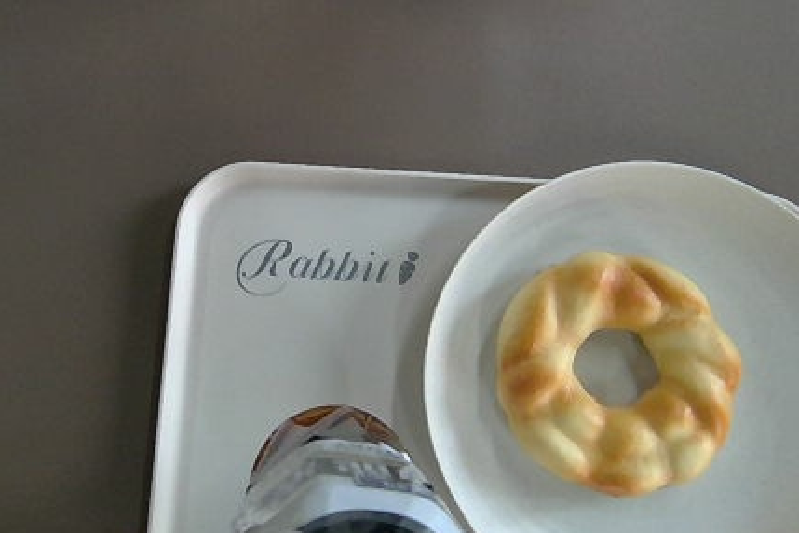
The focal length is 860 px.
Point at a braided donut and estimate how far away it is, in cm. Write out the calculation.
Location: (636, 450)
Endpoints: (497, 347), (733, 399)
Apparent span = sqrt((733 - 497)^2 + (399 - 347)^2) = 242 px
Real span ≈ 10.0 cm
Distance from the camera = focal length * real span / apparent span = 860 * 10.0 / 242 = 35.5 cm
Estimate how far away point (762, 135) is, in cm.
42.1
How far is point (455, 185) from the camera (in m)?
0.418
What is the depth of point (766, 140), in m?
0.421
